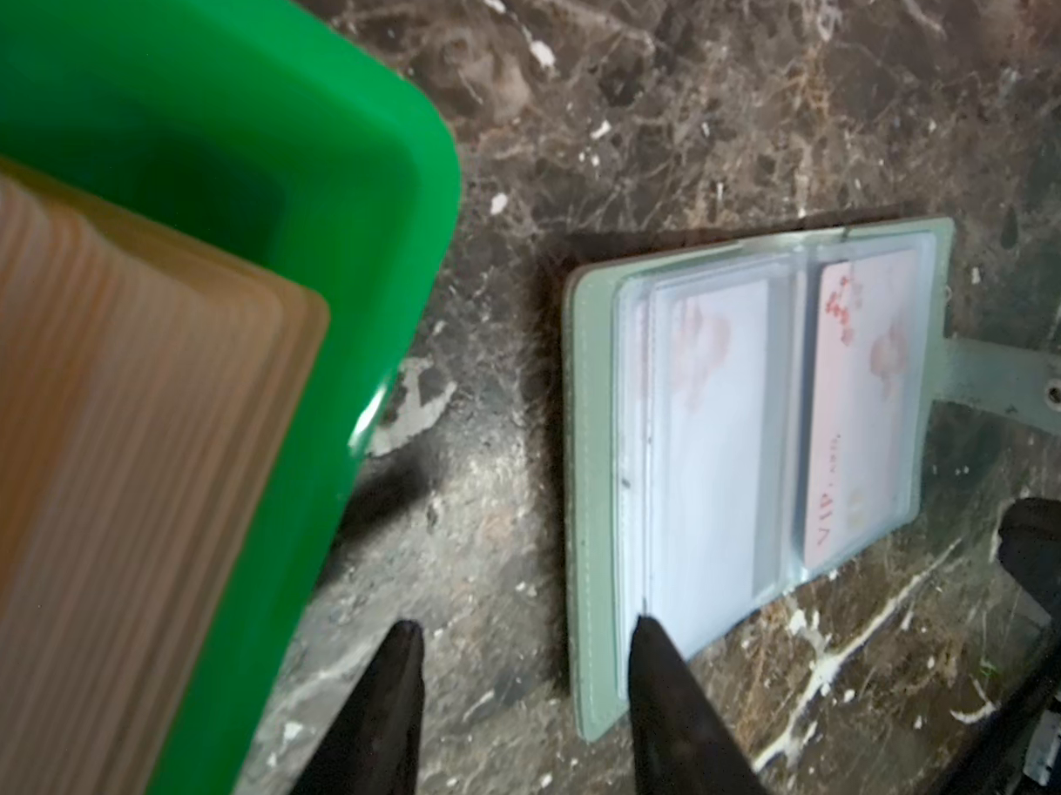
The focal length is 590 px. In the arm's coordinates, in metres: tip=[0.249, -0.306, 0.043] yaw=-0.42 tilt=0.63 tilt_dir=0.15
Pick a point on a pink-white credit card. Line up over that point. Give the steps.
Pink-white credit card: at (870, 306)
Spot straight below the gripper: (434, 562)
Offset right in the image ≈ 0.138 m
Offset up in the image ≈ 0.042 m
Image right, in the arm's axes = (cos(yaw), sin(yaw)) = (cos(-0.42), sin(-0.42)) = (0.913, -0.408)
Image up, in the arm's axes = (-sin(yaw), cos(yaw)) = (0.408, 0.913)
Move = offset right × image right + offset up × image up = 0.138 × (0.913, -0.408) + 0.042 × (0.408, 0.913) = (0.143, -0.018) m
Goal = tip + move = (0.249, -0.306) + (0.143, -0.018) = (0.392, -0.324) m
Distance to move = √(0.143² + (-0.018)²) = 0.144 m
Lined up to begin with (within 0.02 m)? 0.144 ≥ 0.02, so no
